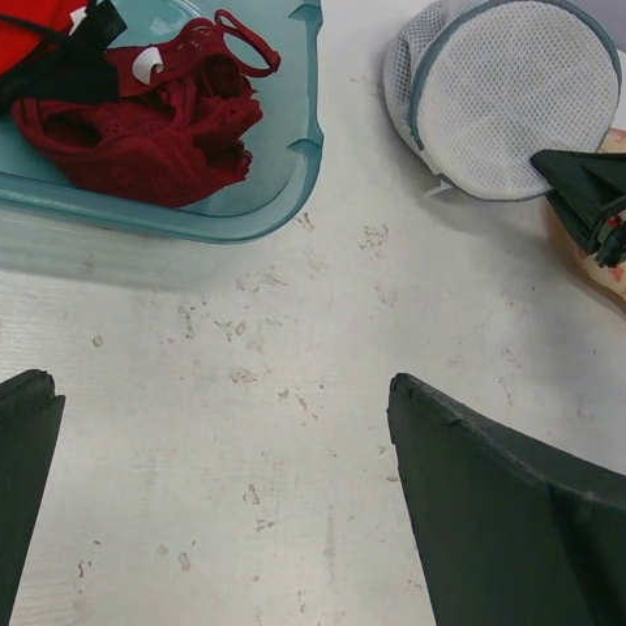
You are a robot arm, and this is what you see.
[INFO] distance, fingertips to the fabric at pixel (148, 149): 17 centimetres.
